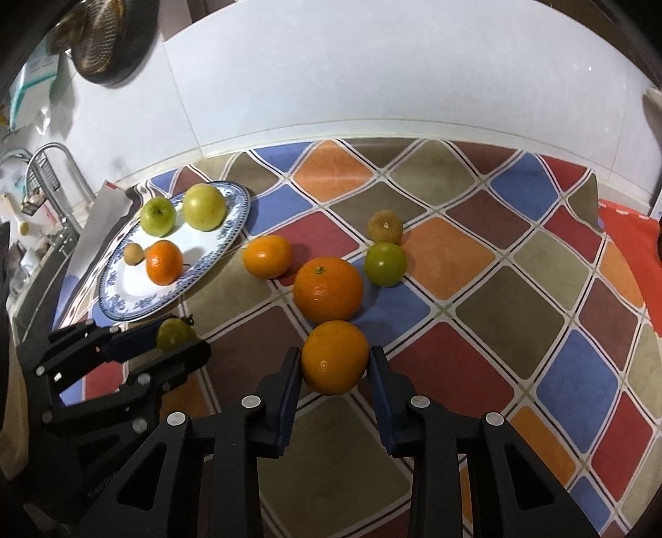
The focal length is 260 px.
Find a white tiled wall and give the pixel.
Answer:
[372,75]

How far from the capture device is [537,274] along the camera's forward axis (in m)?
0.15

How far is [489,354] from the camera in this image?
0.13 m

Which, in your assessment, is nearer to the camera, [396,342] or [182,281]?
[396,342]

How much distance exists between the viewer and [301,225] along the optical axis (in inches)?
8.89

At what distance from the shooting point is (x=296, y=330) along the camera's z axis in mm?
160

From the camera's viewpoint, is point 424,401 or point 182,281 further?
point 182,281

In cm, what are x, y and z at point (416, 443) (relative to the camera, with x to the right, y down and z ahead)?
(2.5, 4.8, 6.4)

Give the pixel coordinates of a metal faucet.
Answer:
(53, 145)

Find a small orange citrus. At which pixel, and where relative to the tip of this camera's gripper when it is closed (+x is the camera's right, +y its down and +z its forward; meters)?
(334, 357), offset (-0.001, -0.006, -0.025)

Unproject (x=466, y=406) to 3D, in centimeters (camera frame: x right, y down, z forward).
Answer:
(7.1, 6.6, 11.3)

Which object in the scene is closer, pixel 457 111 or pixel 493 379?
pixel 493 379

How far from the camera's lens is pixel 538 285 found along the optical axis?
0.15 metres

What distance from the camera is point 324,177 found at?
10.40 inches

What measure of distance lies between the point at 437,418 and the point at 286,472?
0.09 m

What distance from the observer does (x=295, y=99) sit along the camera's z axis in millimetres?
233

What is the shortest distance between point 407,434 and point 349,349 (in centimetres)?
4.6

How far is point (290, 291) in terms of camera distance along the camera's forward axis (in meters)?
0.18

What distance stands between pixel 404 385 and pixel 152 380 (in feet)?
0.37

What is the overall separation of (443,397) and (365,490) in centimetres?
6.4
